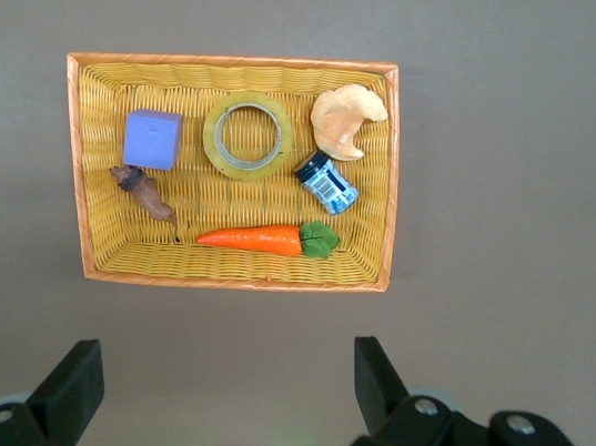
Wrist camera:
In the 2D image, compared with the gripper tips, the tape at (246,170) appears higher.
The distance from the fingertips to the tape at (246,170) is 15 in.
